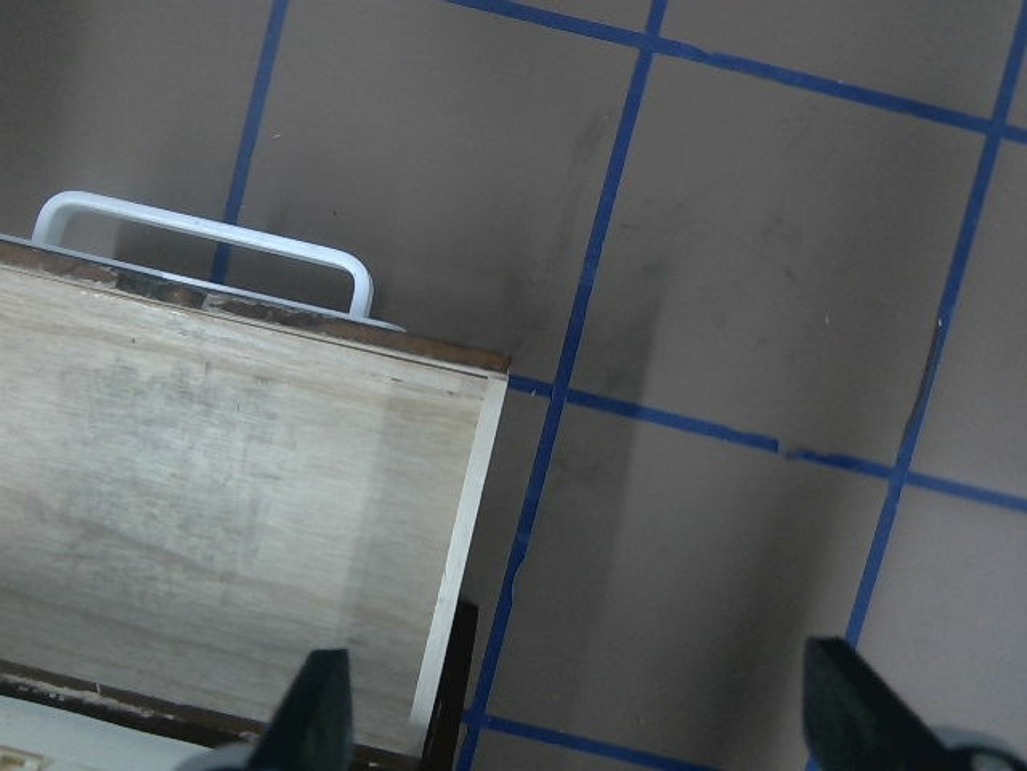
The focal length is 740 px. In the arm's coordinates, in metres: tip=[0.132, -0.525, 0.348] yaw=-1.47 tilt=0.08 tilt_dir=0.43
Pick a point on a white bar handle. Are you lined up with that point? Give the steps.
White bar handle: at (66, 204)
Where the gripper would land: (550, 461)
Error right in the picture ≈ -0.238 m
Error up in the picture ≈ 0.148 m
Picture right, in the arm's axes = (cos(yaw), sin(yaw)) = (cos(-1.47), sin(-1.47)) = (0.101, -0.995)
Picture up, in the arm's axes = (-sin(yaw), cos(yaw)) = (0.995, 0.101)
Move = error right × picture right + error up × picture up = -0.238 × (0.101, -0.995) + 0.148 × (0.995, 0.101) = (0.123, 0.252) m
New position = tip + move = (0.132, -0.525) + (0.123, 0.252) = (0.255, -0.273) m
Distance to move = √(0.123² + 0.252²) = 0.280 m
Lined up (within 0.02 m)? 0.280 ≥ 0.02, so no
